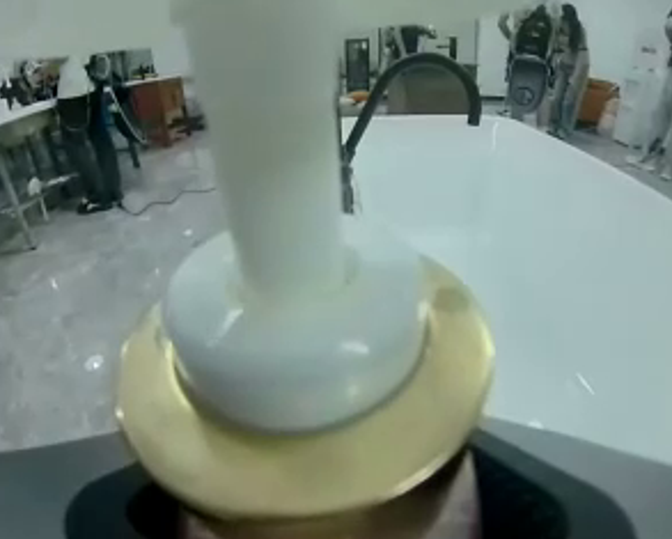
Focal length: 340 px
Give the pixel coordinates of the bathtub. It may not be in the frame, in which case answer 'N/A'.
Answer:
(652, 306)
Where in the image do you see the black faucet, and how far from the camera (in m)? It may not be in the frame, in which case answer 'N/A'.
Answer:
(473, 92), 0.55 meters
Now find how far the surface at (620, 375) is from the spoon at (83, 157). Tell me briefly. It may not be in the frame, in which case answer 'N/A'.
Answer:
N/A
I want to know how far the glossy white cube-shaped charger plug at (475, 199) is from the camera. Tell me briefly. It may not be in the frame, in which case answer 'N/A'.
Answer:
N/A
From where this photo was taken, how far away is the surface at (379, 166)? Use a full sentence.
Answer:
The distance from the camera to the surface at (379, 166) is 1.32 meters.
